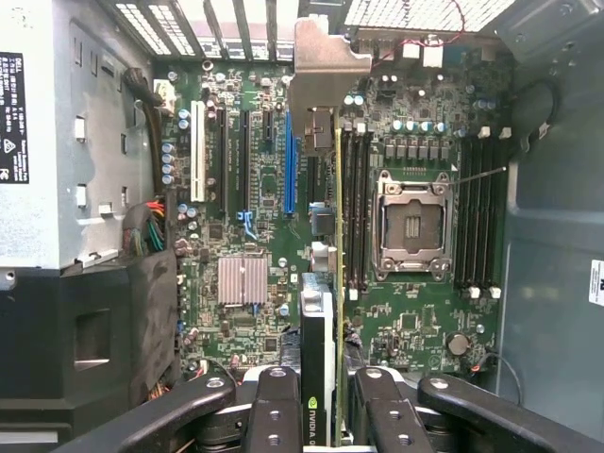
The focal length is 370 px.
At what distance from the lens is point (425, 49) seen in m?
0.305

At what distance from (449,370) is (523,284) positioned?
10.9 cm

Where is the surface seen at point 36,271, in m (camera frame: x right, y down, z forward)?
(-0.136, 0.021, 0.189)

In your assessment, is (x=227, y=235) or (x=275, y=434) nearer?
(x=275, y=434)

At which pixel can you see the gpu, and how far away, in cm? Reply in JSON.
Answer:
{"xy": [318, 359], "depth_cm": 11.9}

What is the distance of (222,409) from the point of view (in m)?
0.094

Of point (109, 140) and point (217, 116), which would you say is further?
point (217, 116)

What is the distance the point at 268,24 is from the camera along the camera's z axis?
0.842 ft

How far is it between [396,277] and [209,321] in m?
0.180

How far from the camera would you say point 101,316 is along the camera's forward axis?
21.0 cm

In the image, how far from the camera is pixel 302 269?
345 mm

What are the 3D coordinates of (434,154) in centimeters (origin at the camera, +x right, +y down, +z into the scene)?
(12.2, -7.0, 33.9)

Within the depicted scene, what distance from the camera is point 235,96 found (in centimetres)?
32.8

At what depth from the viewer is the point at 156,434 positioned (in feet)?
0.258

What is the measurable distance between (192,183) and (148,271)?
3.79 inches

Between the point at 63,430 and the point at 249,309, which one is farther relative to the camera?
the point at 249,309

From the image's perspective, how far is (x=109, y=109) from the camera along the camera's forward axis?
247mm

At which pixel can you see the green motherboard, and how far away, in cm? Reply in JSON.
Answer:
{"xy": [255, 207], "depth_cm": 33.7}

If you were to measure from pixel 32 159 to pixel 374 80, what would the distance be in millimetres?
266
